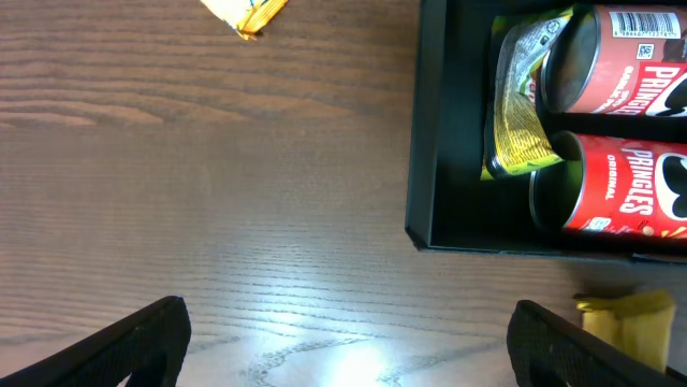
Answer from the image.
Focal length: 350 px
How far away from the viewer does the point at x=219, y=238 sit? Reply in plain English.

About 29.0 cm from the camera.

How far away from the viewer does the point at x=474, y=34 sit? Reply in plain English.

About 26.7 cm from the camera.

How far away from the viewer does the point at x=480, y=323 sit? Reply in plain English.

About 27.7 cm from the camera.

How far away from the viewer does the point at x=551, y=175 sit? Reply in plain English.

About 23.9 cm from the camera.

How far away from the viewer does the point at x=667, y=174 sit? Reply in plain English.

About 19.8 cm from the camera.

